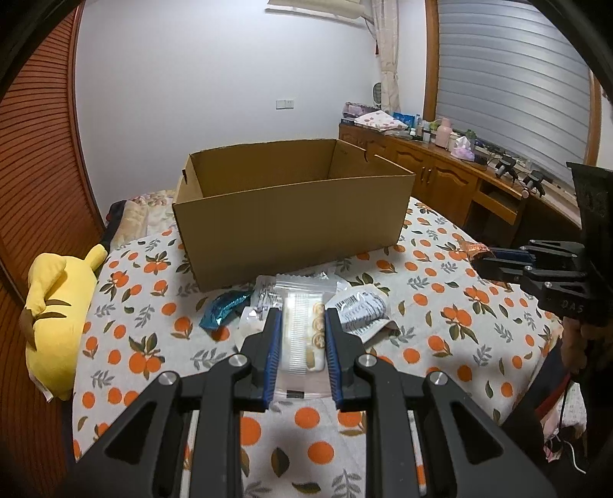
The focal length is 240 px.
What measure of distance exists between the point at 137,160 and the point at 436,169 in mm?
2323

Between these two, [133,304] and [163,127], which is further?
[163,127]

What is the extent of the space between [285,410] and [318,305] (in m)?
0.120

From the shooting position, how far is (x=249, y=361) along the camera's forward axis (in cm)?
7.8

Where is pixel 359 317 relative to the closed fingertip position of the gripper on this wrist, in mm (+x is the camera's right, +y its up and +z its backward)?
(55, -29, -97)

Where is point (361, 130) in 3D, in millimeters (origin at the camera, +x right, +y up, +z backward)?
(503, 1119, -1878)

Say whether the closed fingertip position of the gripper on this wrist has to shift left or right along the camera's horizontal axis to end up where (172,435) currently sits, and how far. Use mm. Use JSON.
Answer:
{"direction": "left", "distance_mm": 39}

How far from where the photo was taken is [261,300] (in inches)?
9.75

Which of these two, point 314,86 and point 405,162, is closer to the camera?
point 405,162

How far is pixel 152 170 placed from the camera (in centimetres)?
164.7

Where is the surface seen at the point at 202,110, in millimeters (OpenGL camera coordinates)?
(-859, 1198, -1558)

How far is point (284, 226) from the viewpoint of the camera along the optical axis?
25.8 centimetres

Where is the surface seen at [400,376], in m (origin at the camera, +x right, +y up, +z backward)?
(0.033, -0.043, -0.070)

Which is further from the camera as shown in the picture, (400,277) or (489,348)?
(400,277)

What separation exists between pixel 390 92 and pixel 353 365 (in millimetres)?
2323

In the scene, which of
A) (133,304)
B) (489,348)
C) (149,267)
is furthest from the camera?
(149,267)

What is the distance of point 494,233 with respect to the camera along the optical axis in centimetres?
121.8

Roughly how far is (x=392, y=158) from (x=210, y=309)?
5.945 feet

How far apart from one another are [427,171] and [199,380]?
1.688 meters

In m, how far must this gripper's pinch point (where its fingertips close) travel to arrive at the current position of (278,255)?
0.159

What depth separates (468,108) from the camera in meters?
1.234

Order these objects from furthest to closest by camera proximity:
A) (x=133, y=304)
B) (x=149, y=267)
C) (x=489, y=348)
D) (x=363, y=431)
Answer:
(x=149, y=267) > (x=133, y=304) > (x=489, y=348) > (x=363, y=431)

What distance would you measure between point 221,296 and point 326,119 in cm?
230.7

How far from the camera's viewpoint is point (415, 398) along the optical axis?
63mm

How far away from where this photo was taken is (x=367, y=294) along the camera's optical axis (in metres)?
0.255

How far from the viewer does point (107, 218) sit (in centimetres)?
91.9

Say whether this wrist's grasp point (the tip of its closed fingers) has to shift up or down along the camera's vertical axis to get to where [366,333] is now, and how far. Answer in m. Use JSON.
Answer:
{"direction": "down", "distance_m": 0.044}
